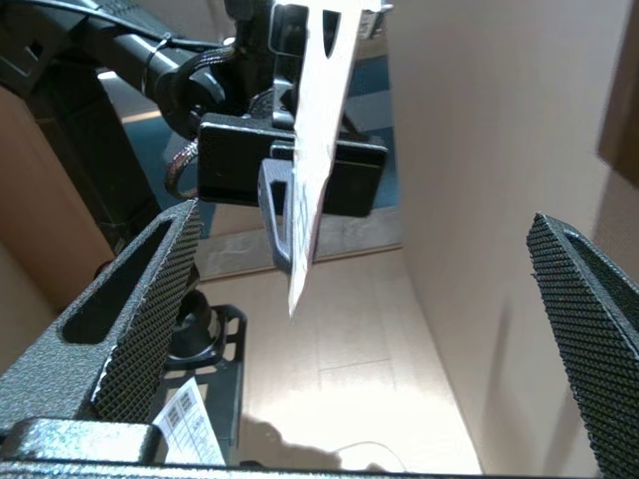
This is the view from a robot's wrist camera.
From the camera, how far is the spot at x=565, y=174? Tell me briefly.
=> The camera depth at the spot at x=565, y=174 is 40.2 centimetres.
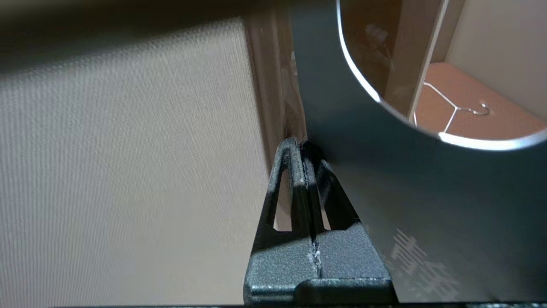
From the camera, how far is the spot at x=175, y=180? Tell me briefly.
=> The camera depth at the spot at x=175, y=180 is 15.6 centimetres.
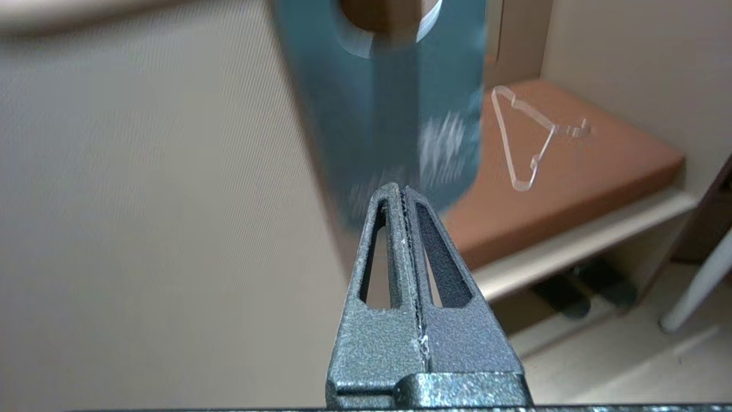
From the camera, how far is the blurred sign at x=388, y=114? Use a full sentence.
=> The camera depth at the blurred sign at x=388, y=114 is 17.7 centimetres.
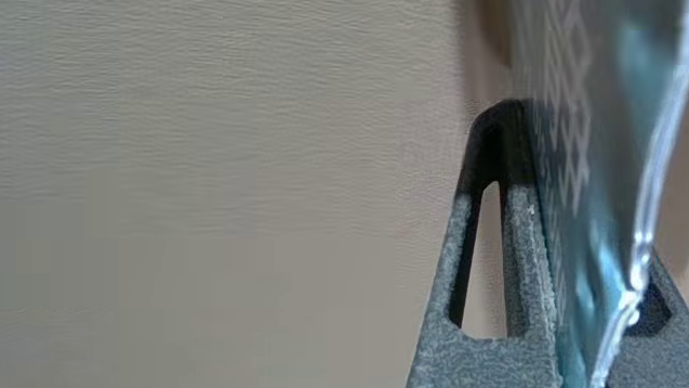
From the camera, how far is the spot at x=210, y=374? Tell me briefly.
=> The camera depth at the spot at x=210, y=374 is 27.3 centimetres.
